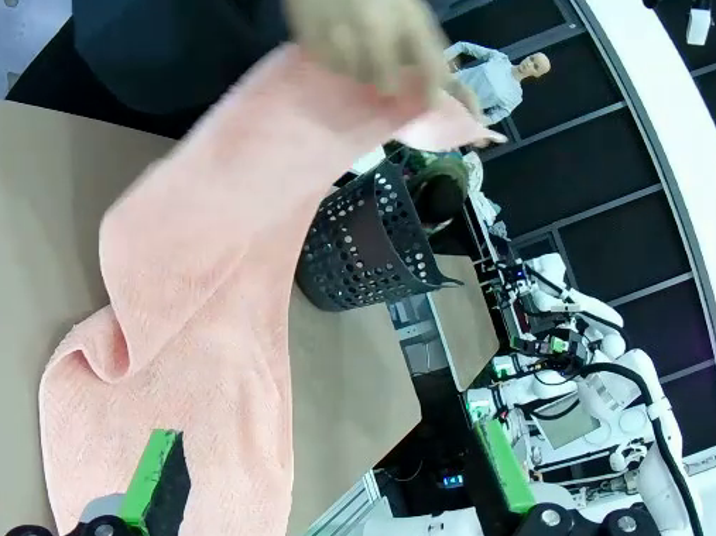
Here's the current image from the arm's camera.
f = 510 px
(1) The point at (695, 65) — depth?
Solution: Approx. 12.8 feet
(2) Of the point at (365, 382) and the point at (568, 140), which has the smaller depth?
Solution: The point at (365, 382)
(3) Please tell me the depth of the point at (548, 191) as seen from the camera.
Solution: Approx. 15.8 feet
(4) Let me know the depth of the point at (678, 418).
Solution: Approx. 13.8 feet
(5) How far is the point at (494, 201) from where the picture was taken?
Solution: Approx. 16.5 feet
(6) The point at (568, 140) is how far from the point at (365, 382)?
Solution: Approx. 14.8 feet
